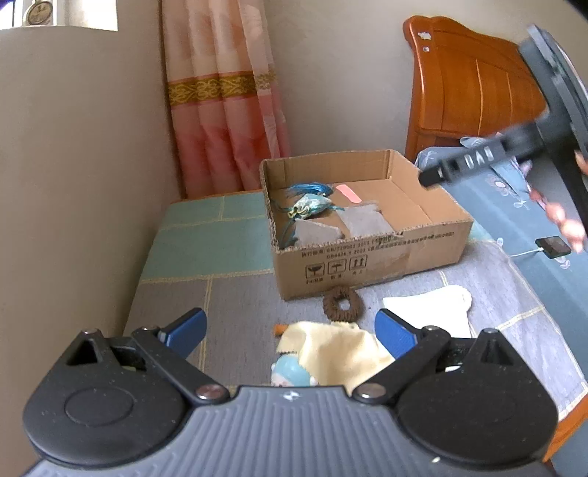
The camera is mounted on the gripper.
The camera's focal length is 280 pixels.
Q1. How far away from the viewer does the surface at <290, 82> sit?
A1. about 95.7 centimeters

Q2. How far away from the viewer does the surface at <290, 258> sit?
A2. about 26.7 centimeters

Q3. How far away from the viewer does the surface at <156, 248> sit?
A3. about 39.1 centimeters

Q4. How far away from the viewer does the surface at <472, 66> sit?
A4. about 84.1 centimeters

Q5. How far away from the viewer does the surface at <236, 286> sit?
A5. about 32.8 centimeters

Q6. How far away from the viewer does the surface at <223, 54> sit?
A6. about 54.1 centimeters

